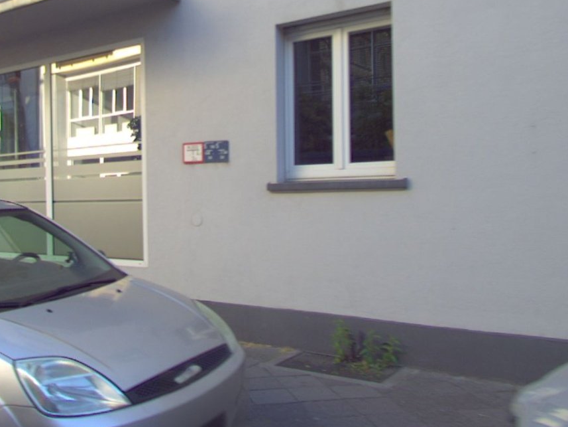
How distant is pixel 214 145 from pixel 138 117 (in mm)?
1175

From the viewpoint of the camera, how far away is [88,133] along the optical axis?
7.44 meters

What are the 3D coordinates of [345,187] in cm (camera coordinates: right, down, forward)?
(50, -22, 578)

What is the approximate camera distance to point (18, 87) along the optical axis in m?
9.01

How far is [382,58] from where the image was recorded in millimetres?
8961

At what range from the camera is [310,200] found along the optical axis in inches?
233

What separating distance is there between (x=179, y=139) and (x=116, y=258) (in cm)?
256

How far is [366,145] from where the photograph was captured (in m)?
8.48

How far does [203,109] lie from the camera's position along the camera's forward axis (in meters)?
6.40

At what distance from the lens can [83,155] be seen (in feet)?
24.0

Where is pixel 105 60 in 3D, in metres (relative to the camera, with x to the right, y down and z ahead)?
(-2.40, -2.01, 8.67)

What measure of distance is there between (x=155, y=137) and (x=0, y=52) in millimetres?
2824

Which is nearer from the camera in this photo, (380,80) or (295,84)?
(295,84)

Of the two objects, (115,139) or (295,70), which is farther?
(115,139)

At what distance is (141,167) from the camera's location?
22.8 feet

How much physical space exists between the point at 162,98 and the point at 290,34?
1.44 metres

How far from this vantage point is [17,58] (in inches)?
304

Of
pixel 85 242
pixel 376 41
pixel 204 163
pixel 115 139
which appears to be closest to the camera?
pixel 85 242

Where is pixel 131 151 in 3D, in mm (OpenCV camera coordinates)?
(-1638, -648, 7007)

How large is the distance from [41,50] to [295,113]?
3.43m

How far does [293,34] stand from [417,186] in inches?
71.5

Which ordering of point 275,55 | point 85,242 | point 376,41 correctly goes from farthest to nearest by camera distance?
point 376,41 > point 275,55 > point 85,242

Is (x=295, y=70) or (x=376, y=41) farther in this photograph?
(x=376, y=41)
